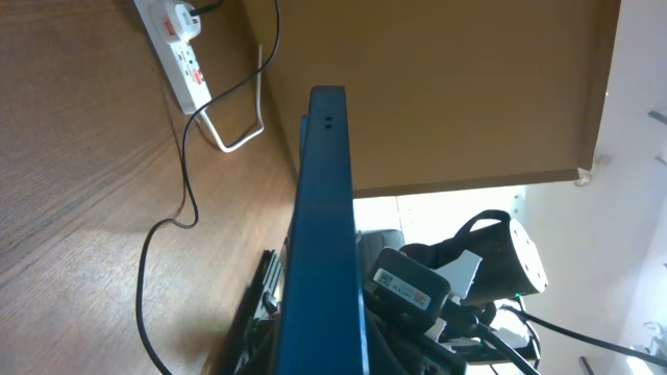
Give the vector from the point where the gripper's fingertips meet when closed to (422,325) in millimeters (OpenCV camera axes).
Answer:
(49, 41, 87)

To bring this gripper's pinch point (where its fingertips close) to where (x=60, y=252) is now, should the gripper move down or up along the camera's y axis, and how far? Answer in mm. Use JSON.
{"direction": "down", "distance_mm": 26}

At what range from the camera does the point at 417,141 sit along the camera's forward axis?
3.013 feet

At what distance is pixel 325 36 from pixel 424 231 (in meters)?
2.670

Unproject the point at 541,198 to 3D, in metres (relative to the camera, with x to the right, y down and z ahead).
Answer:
(1.775, 0.087, 2.877)

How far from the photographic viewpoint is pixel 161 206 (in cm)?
44.8

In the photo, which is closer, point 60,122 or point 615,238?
point 60,122

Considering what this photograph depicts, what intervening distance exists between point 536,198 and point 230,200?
2.965 meters

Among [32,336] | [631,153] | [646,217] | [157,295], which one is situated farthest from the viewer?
[646,217]

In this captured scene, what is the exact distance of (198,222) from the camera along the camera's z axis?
1.722ft

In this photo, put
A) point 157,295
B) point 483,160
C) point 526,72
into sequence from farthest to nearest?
point 483,160 → point 526,72 → point 157,295

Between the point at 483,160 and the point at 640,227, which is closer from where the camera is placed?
the point at 483,160

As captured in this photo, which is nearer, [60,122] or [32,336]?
[32,336]

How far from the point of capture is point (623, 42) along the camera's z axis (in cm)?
220.5

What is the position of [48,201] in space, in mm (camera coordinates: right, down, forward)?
(-261, 12, 306)

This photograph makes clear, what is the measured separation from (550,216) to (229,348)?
3.452 m

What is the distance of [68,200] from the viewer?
0.325m

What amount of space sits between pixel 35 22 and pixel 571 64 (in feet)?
3.067

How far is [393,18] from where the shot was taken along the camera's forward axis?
773 millimetres

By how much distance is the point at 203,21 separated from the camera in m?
0.622

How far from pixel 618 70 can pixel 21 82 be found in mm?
3071

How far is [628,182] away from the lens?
2.650 m

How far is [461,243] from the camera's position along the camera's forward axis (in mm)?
271

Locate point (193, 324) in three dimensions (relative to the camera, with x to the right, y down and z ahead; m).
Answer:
(-0.200, 0.194, 0.479)

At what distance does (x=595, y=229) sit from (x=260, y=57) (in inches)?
128.69

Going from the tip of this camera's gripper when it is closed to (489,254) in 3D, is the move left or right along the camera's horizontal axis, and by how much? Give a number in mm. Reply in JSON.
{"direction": "right", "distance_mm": 114}

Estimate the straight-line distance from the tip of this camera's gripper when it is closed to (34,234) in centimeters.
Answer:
32.6
